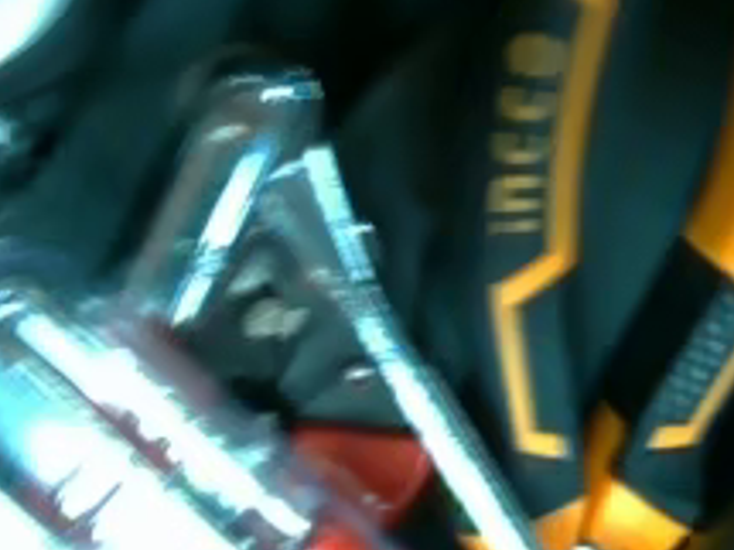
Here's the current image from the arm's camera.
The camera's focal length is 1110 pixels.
The surface at 104,261 — depth?
Approximately 15.4 cm

Give an estimate of the distance between the surface at 674,87 and the surface at 46,380.
Approximately 9.3 cm

For this image, determine the depth of the surface at 684,152.
Approximately 15.8 cm

distance from camera to the surface at 674,87?
Approximately 15.6 cm

Of the surface at 46,380 and the surface at 397,152, which has the smaller depth?
The surface at 46,380

Give the depth of the surface at 527,97 relative to the camera.
Approximately 13.5 cm

please estimate depth for the surface at 455,350
Approximately 14.7 cm

